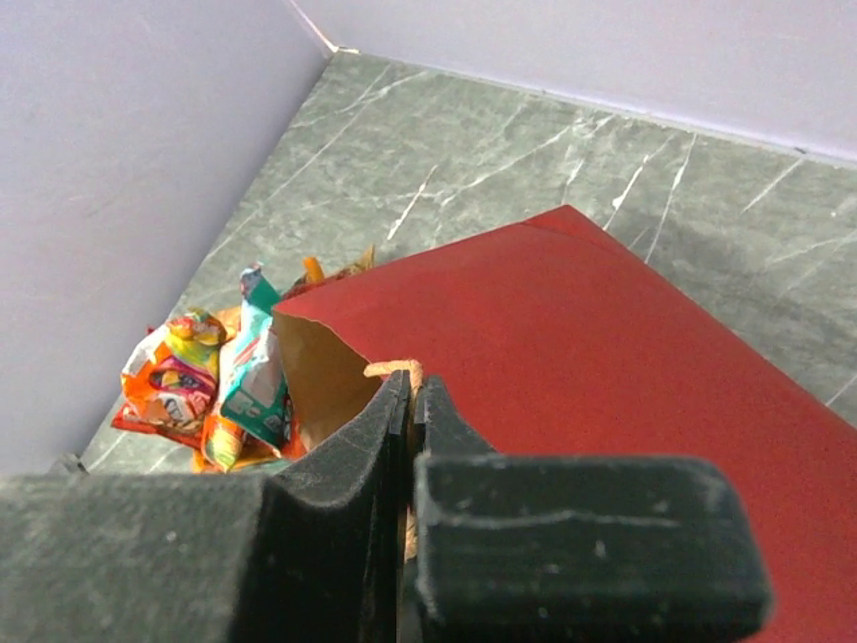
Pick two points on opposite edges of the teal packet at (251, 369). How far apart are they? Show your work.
Physical span: about 15.4 cm
Edge pixels: (244, 270), (257, 437)
Apparent span = sqrt((257 - 244)^2 + (437 - 270)^2) = 168 px
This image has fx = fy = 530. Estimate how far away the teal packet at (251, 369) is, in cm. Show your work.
Depth = focal length * physical span / apparent span = 530 * 15.4 / 168 = 48.6 cm
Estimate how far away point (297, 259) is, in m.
0.676
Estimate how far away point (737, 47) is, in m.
0.405
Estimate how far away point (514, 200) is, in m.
0.564
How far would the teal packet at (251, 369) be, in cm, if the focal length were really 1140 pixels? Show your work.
Depth = focal length * physical span / apparent span = 1140 * 15.4 / 168 = 104.5 cm
